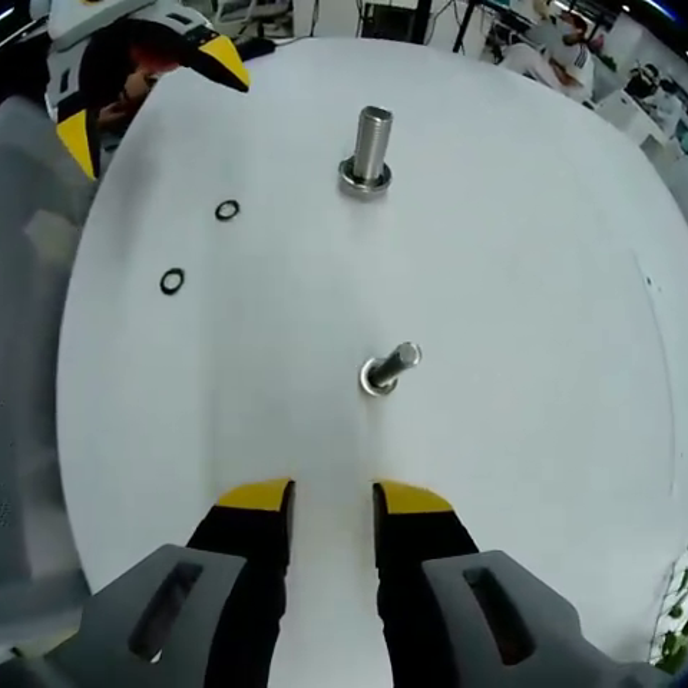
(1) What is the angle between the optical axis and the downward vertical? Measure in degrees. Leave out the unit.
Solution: 16
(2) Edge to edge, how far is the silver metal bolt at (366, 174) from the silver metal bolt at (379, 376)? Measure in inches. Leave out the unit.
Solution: 4.1
